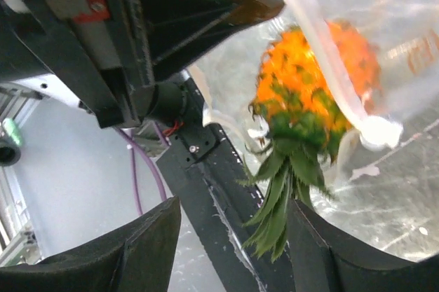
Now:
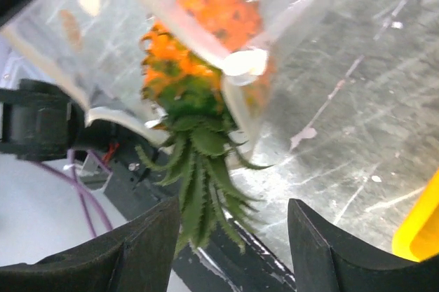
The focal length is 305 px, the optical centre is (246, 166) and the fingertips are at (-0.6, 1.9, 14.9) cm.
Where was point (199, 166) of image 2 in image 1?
[289, 185]
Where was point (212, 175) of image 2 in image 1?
[299, 197]
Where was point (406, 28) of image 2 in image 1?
out of view
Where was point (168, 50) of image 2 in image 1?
[293, 79]
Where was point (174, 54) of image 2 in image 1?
[299, 87]
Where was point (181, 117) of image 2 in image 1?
[282, 137]
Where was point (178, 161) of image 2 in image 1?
[273, 176]
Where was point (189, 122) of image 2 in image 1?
[289, 144]
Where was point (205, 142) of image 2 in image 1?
[303, 169]
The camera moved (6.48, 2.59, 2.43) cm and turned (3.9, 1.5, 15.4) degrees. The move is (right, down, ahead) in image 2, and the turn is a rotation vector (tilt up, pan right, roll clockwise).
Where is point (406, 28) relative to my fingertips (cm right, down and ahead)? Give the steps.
Same point in image 1: out of view, so can't triangulate
Depth ≈ 27.2 cm
Right of the camera ≈ 14.5 cm
Down from the camera ≈ -12.5 cm
From the fingertips = (right, down, depth) - fingertips = (14.5, -12.5, 27.2) - (-0.6, 1.9, 14.9) = (15.1, -14.4, 12.3) cm
If I closed now, would that point be between the fingertips? no
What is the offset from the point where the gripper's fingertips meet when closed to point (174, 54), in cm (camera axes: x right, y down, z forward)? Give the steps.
Same point in image 1: (299, 87)
Lens distortion: small
Corrected for the turn = (299, 87) rotated by (-3.9, -1.5, -15.4) degrees = (270, 99)
Shift in x = 270 - 174 = 96 px
Pixels from centre = 270 - 246 = 24 px
Depth = (focal length * move right - pixels from centre * move ahead) / shift = (305 * 6.48 - 24 * 2.43) / 96 = (1976.4 - 58.32) / 96 = 1918.08 / 96 = 20.0 cm
Right of the camera = (x - centre x) * depth / focal length = (174 - 246) * 20.0 / 305 = -4.7 cm
Down from the camera = (y - centre y) * depth / focal length = (54 - 166) * 20.0 / 305 = -7.3 cm
From the fingertips = (right, down, depth) - fingertips = (-4.7, -7.3, 20.0) - (-0.6, 1.9, 14.9) = (-4.1, -9.2, 5.1) cm
If I closed now, would that point be between the fingertips? no
